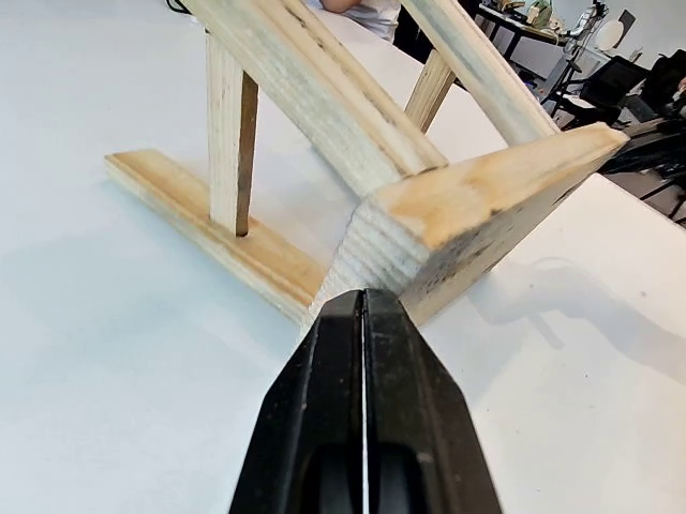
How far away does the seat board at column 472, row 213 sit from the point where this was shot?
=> 0.097 metres.
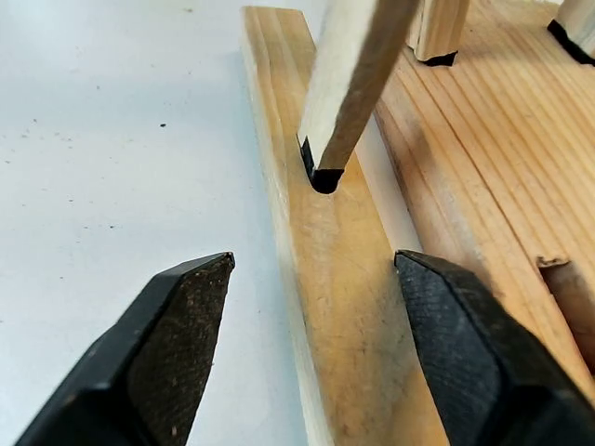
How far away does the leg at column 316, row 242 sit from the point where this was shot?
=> 0.097 metres.
